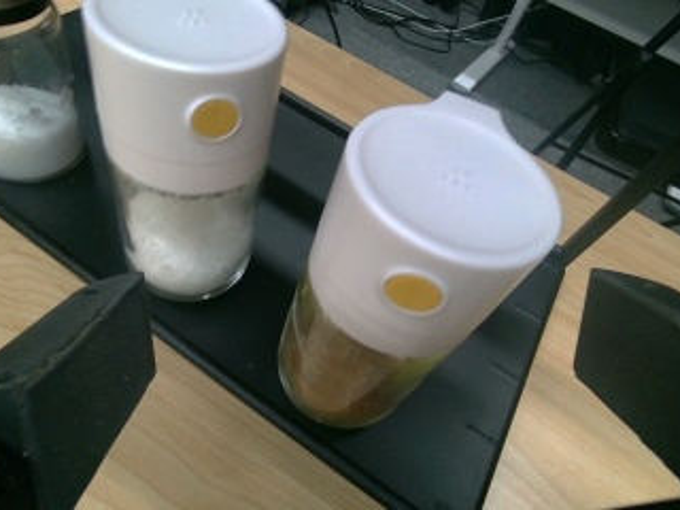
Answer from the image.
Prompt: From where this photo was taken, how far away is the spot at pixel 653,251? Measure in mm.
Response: 383 mm.

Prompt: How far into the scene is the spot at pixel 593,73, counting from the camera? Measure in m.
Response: 2.203 m.

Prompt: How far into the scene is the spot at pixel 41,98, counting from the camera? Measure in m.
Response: 0.234 m.

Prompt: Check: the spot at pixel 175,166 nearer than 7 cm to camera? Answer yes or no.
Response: No.

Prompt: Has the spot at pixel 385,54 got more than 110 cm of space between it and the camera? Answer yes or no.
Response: Yes.

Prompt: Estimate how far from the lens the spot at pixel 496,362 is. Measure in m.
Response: 0.271 m.

